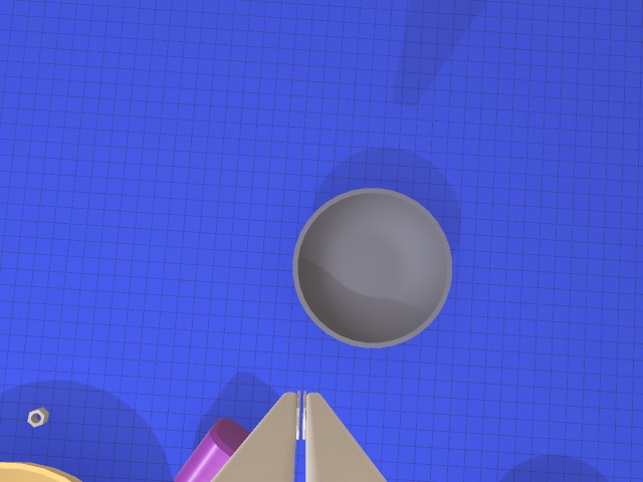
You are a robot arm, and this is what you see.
In tool terms, how much left/right and up/down until the tool tip points at the charger? Give it in millimeters. Count right and up as positive.

(-50, -63)

In tool terms, how much left/right and up/down until the tool tip points at the point at [72, 163]? Give it in millimeters. Use signs: + is right and up.

(-153, +106)

In tool terms, how much left/right and up/down until the tool tip points at the nut? Give it in millimeters. Positive means right and up.

(-171, -57)

In tool terms, how much left/right and up/down until the tool tip points at the bowl located at [372, 267]? Give it in millimeters. Count right and up as positive.

(+44, +37)

